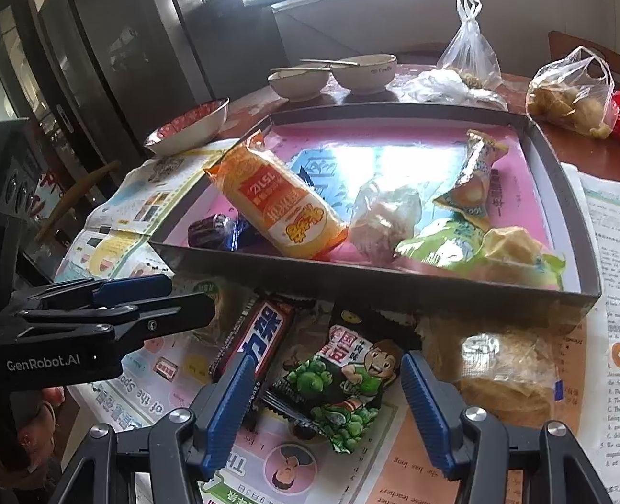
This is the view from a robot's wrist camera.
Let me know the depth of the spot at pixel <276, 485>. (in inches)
About 4.3 inches.
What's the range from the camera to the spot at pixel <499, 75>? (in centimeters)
32.3 centimeters.
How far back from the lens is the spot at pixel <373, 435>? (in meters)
Approximately 0.117 meters.
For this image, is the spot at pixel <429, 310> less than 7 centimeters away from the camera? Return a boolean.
false
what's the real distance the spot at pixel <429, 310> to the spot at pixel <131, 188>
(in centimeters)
Approximately 50.1 centimeters.
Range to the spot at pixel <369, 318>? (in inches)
5.7 inches.
